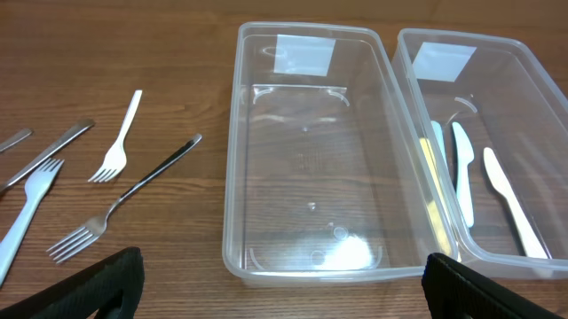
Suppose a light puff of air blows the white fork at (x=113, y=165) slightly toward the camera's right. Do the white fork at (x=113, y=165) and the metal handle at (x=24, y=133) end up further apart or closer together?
further apart
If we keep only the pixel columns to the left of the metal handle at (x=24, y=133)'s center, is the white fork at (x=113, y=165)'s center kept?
no
